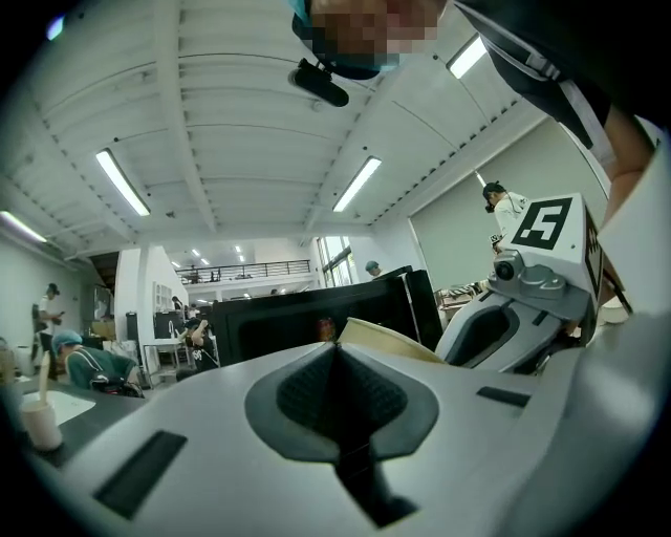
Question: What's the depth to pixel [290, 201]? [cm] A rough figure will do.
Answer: 335 cm

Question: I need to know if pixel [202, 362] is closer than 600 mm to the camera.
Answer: no

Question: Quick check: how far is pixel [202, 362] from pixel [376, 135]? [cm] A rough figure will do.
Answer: 406 cm

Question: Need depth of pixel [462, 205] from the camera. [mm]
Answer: 2576 mm

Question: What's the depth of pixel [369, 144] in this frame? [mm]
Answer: 2184 mm

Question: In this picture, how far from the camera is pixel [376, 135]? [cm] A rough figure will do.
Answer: 204 cm

